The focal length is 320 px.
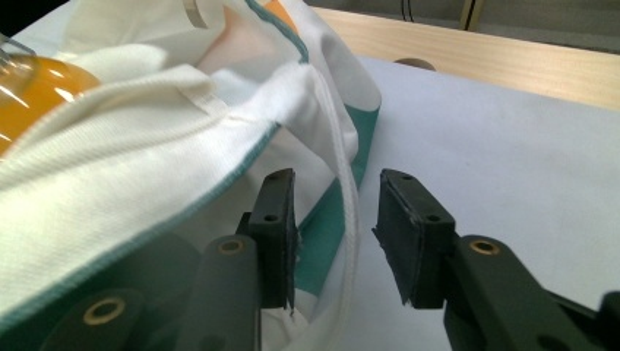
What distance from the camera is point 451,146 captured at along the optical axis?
0.230 m

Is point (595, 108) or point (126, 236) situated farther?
point (595, 108)

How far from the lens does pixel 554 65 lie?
0.288 m

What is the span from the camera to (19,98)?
0.102 metres

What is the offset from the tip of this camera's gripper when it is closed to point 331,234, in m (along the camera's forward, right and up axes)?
(0.075, 0.004, -0.029)

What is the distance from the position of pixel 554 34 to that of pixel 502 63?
4.439 ft

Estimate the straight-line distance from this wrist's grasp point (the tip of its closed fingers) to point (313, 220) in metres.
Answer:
0.073

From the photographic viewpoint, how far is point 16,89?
0.334 feet

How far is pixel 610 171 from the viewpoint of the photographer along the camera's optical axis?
0.200 m

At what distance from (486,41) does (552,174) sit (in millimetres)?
180

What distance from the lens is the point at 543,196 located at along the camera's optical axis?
0.198m

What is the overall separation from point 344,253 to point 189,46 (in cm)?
15.3

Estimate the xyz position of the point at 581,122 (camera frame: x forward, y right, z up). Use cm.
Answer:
(22.5, 19.4, 3.8)

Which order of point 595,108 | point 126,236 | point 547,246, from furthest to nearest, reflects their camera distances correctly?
1. point 595,108
2. point 547,246
3. point 126,236

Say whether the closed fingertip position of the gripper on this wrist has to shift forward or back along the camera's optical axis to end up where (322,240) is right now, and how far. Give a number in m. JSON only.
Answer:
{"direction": "forward", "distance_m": 0.071}

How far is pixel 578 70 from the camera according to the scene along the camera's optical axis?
0.280 meters

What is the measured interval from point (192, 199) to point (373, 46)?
1.034ft

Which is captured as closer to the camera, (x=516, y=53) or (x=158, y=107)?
(x=158, y=107)

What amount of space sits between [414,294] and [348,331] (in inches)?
4.37

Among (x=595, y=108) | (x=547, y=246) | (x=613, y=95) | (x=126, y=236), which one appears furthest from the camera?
(x=613, y=95)

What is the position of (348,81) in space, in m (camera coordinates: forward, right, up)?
(0.212, 0.026, 0.063)

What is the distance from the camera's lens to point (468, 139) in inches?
9.07

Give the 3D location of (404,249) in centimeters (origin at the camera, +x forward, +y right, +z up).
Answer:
(8.2, 2.4, -1.9)

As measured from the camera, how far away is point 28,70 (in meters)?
0.106

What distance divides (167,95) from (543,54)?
1.137 ft

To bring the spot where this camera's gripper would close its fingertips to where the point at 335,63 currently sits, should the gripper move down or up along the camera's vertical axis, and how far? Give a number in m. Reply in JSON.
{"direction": "up", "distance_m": 0.077}

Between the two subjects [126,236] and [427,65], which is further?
[427,65]
